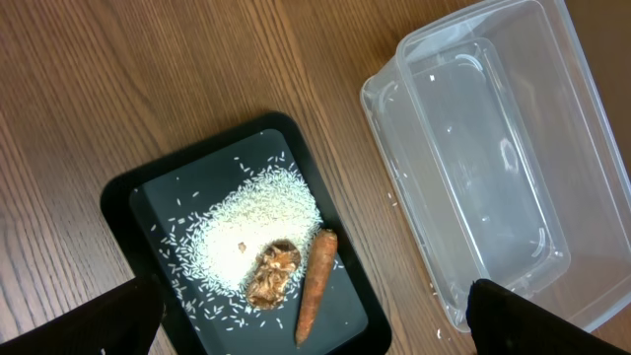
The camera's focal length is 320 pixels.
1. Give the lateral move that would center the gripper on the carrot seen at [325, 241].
right by 0.9 cm
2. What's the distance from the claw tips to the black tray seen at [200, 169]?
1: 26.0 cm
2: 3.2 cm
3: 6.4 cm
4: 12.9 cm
1: 26.0 cm
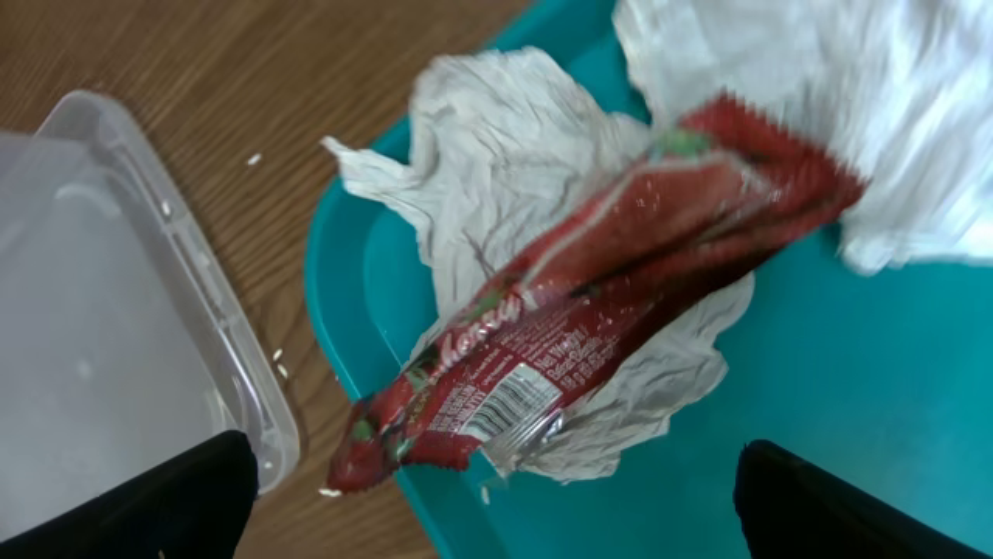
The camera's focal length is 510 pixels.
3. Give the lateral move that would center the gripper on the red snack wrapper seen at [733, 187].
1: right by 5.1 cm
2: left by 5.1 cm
1: right by 5.1 cm
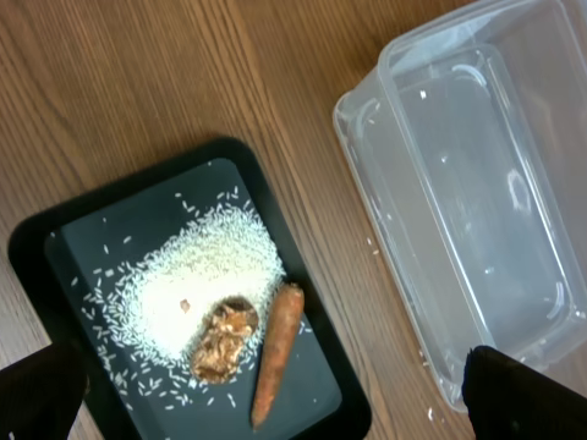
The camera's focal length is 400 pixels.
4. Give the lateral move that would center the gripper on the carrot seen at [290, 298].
right by 1.1 cm
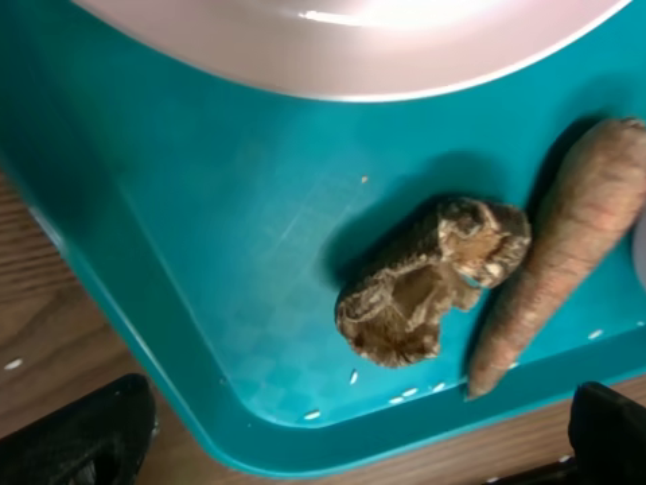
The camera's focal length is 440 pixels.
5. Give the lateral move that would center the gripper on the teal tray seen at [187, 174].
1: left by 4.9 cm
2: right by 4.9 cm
1: left by 4.9 cm
